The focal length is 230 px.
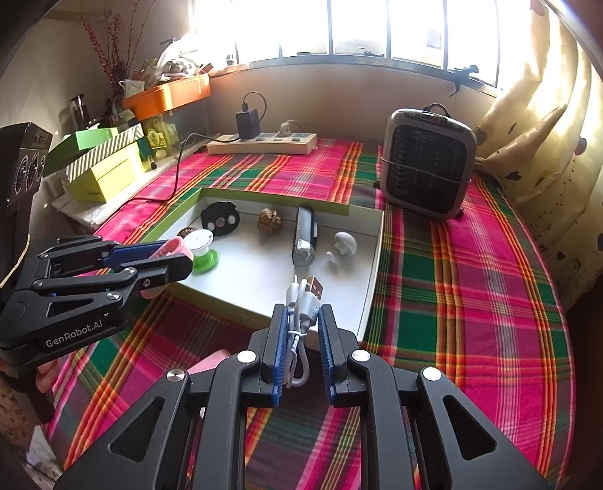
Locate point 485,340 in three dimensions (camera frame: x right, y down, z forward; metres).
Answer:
(0.170, 0.086, 0.151)

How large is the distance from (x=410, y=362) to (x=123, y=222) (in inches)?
18.00

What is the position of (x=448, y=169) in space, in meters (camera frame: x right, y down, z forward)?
(0.172, -0.090, 0.224)

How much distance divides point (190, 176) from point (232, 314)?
35.9cm

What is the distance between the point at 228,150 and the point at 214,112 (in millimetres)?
270

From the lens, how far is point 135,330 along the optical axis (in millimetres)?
179

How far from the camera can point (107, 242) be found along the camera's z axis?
128 millimetres

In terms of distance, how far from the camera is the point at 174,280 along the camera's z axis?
5.53 inches

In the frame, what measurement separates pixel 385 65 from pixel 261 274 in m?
0.54

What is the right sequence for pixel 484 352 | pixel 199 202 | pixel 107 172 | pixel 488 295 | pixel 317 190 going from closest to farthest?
pixel 484 352
pixel 488 295
pixel 199 202
pixel 317 190
pixel 107 172

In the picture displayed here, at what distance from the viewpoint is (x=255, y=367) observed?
0.07 m

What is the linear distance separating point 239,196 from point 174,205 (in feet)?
0.46

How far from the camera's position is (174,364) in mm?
157

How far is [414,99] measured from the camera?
422mm

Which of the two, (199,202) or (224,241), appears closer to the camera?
(224,241)

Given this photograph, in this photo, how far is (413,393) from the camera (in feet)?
0.20

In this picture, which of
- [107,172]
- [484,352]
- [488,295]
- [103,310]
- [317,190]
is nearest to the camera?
[103,310]

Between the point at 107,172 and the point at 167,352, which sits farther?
the point at 107,172

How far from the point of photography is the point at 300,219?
23.9 centimetres

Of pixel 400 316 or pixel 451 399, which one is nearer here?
pixel 451 399

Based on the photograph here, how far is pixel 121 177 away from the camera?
1.406 feet

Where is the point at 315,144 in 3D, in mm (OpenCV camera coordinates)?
(30, -223, 482)

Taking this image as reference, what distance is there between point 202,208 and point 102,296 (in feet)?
0.81
